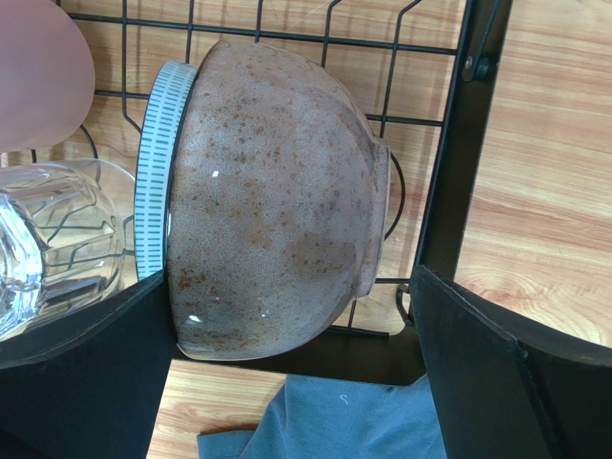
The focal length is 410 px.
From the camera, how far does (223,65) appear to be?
0.404ft

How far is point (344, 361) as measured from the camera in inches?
8.62

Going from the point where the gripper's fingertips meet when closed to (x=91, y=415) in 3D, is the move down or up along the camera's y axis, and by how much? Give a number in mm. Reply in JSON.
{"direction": "down", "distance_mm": 21}

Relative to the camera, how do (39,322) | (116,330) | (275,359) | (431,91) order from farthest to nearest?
1. (431,91)
2. (275,359)
3. (39,322)
4. (116,330)

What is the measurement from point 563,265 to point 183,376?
0.261 metres

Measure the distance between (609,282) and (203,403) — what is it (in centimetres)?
28.0

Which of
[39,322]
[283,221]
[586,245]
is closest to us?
[283,221]

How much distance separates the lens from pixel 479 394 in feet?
0.302

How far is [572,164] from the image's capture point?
0.799ft

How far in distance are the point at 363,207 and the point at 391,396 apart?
5.74 inches

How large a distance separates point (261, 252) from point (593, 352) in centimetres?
8.1

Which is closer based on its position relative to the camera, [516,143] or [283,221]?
[283,221]

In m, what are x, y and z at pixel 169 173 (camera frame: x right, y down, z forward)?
(-0.038, -0.016, 0.115)

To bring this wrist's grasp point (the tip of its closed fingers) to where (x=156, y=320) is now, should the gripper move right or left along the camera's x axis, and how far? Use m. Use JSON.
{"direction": "left", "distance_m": 0.040}

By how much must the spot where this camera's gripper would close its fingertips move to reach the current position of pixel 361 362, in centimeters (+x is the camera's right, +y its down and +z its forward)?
(3.3, 5.4, 7.1)

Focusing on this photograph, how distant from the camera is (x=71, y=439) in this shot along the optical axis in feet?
0.249

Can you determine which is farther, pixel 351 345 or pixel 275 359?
pixel 351 345

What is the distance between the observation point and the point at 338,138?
0.124 meters

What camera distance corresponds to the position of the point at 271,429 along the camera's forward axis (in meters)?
0.270

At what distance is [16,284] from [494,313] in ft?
0.538

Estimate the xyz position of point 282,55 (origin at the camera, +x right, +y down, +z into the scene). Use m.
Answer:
(-0.008, -0.056, 0.133)

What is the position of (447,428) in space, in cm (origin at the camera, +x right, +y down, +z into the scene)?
(3.9, 5.4, 11.2)

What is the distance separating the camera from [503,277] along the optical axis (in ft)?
0.854

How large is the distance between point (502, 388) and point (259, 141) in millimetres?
85

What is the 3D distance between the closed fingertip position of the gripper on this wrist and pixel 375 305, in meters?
0.131

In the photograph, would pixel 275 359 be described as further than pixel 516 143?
No

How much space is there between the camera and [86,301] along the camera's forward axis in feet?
0.598
